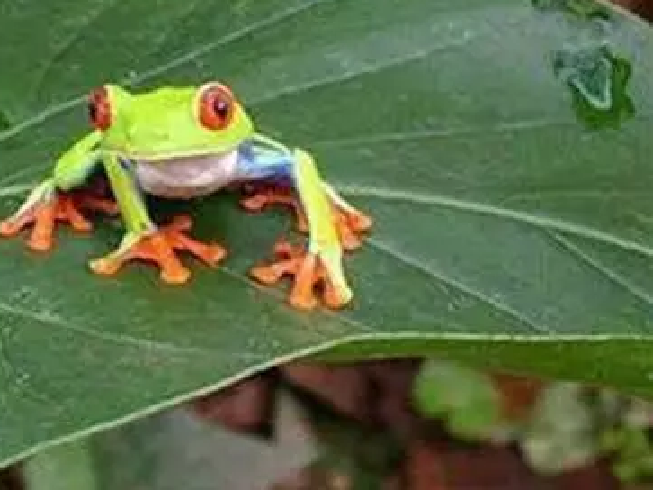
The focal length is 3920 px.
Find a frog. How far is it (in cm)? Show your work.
Position in the image: (191, 172)
Opposite edges: (58, 157), (367, 229)
Size in pixels = √((367 - 58)² + (229 - 157)²) = 317 px
Physical size ≈ 3.9 cm
Depth = focal length · physical size / size in pixels = 3920 · 3.9 / 317 = 48.2 cm
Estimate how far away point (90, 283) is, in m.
0.477
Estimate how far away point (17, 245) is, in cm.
48.8
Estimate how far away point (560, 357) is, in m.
0.452
